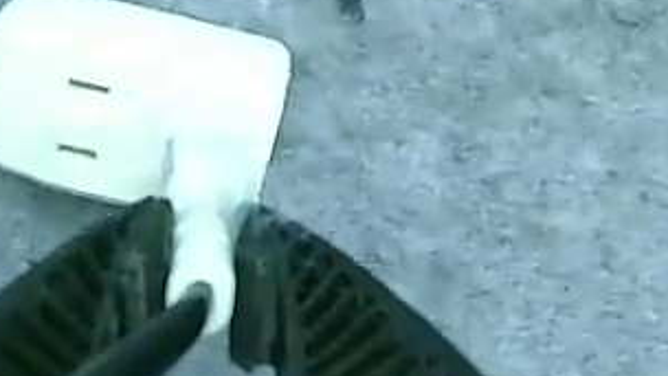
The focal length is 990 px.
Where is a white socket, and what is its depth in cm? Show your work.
Pixel: (121, 95)
Endpoints: (87, 197), (132, 4)
Apparent size = sqrt((132 - 87)^2 + (197 - 4)^2) = 198 px
Real size: about 3.3 cm
Depth = focal length * real size / apparent size = 990 * 3.3 / 198 = 16.5 cm
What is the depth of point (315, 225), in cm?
18.7
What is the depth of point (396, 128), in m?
0.18
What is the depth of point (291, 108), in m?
0.18
